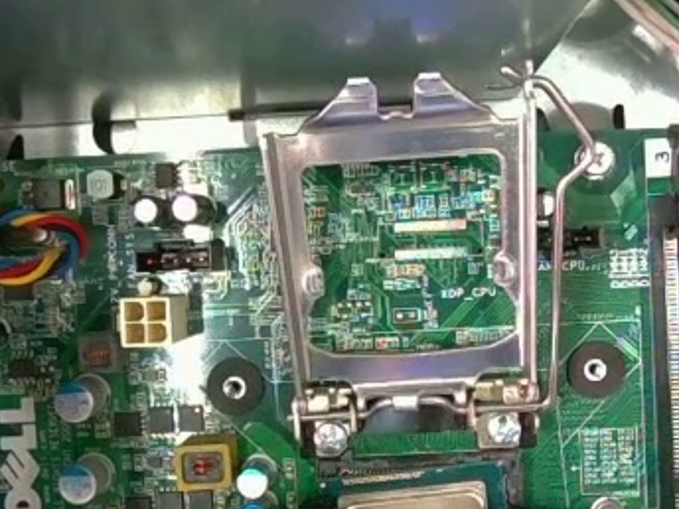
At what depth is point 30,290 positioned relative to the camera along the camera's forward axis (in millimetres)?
168

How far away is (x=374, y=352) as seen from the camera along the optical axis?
16.0cm

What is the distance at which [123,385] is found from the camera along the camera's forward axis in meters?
0.167

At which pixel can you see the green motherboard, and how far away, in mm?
(62, 391), 161 mm

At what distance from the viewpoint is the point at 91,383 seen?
16.3 cm

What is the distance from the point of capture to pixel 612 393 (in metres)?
0.159

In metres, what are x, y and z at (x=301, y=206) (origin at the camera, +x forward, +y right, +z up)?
(0.146, -0.007, 0.009)

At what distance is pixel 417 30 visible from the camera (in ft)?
0.379

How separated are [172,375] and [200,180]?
4.1cm

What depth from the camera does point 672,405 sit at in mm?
157

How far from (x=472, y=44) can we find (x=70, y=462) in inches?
4.64

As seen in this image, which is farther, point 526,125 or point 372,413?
point 372,413

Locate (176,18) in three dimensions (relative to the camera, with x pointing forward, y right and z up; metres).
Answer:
(0.107, -0.022, 0.031)

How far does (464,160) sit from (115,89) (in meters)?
0.069

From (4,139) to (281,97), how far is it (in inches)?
2.54

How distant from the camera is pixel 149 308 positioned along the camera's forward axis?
154mm

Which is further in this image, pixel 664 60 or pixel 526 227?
pixel 664 60
